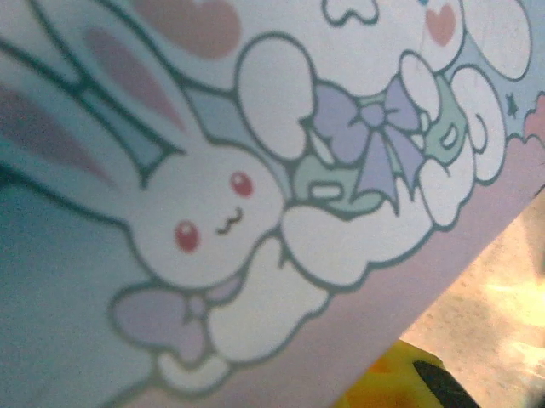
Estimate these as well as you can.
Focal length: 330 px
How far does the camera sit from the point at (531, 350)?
31.1cm

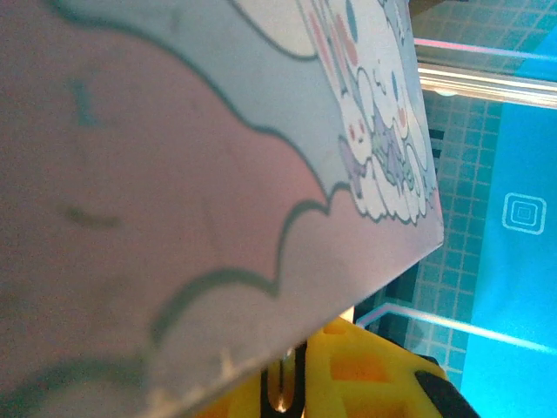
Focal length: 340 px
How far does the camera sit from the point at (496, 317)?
62.8cm

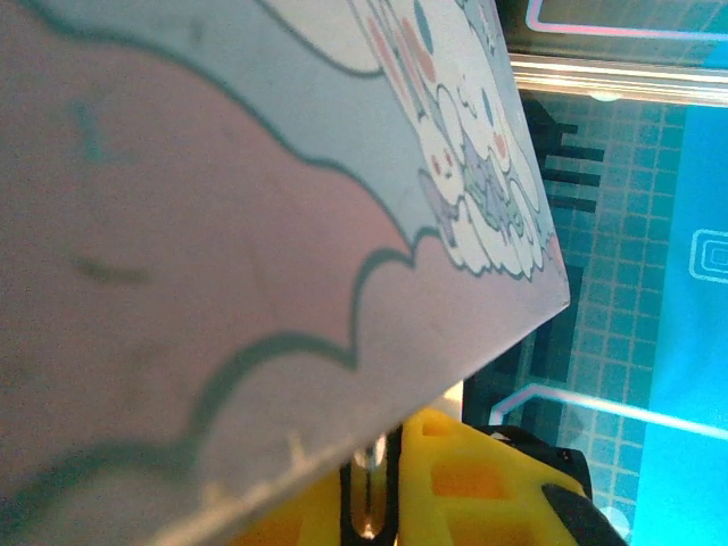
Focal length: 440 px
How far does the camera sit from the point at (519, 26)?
66.0cm

